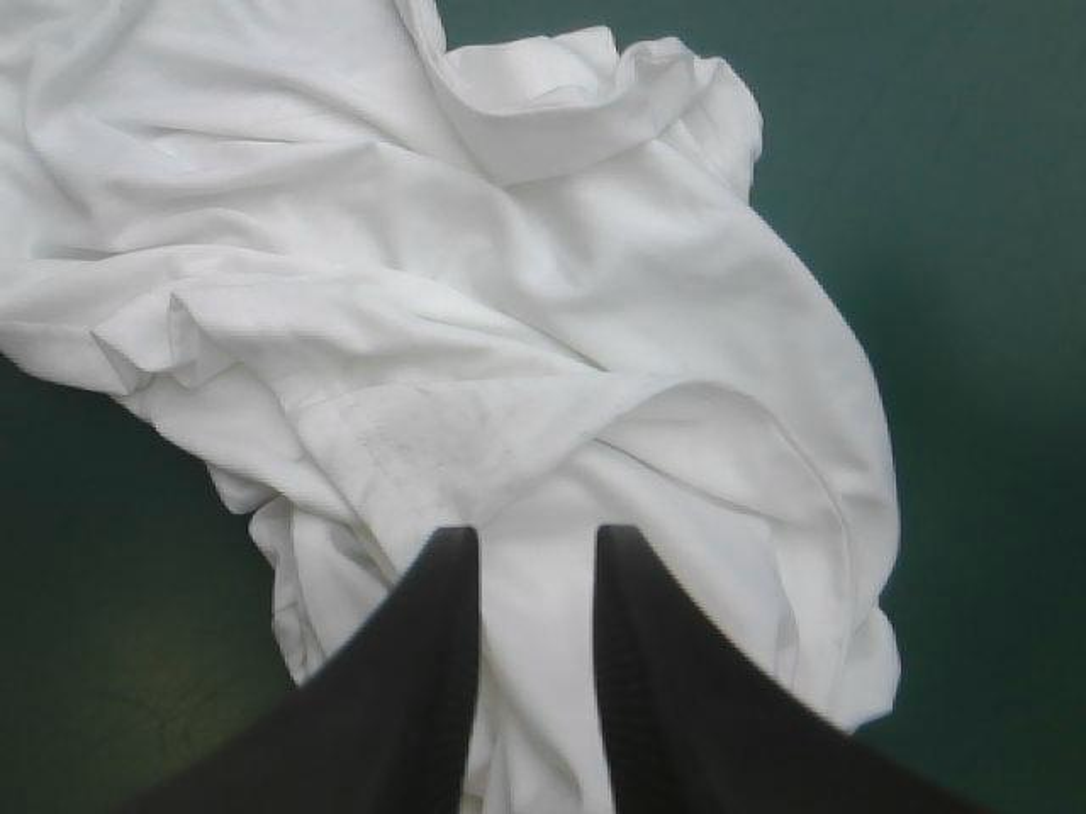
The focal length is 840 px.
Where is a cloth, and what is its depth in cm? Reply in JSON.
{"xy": [428, 287], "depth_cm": 28.5}
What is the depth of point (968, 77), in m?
0.312
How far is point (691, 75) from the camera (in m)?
0.303
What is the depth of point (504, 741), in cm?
27.8
